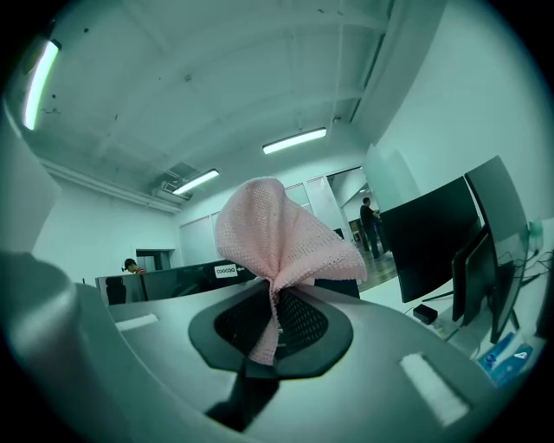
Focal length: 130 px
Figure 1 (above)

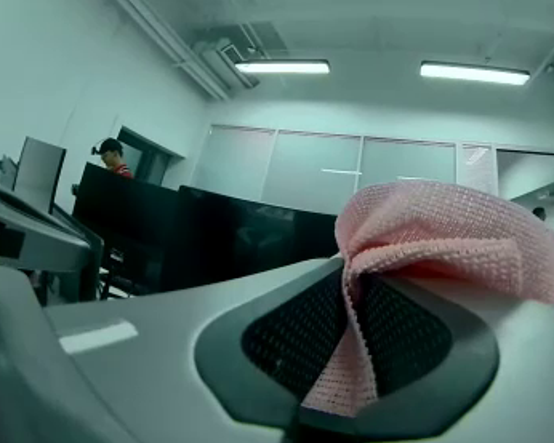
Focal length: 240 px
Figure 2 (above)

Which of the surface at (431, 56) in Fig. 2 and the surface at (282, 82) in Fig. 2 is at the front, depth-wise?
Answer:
The surface at (431, 56) in Fig. 2
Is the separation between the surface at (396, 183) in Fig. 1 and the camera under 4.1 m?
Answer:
Yes
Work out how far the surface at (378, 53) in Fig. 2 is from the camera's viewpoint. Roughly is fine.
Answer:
2.6 m
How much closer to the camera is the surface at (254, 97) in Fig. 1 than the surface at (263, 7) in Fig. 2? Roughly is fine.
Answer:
0.4 m
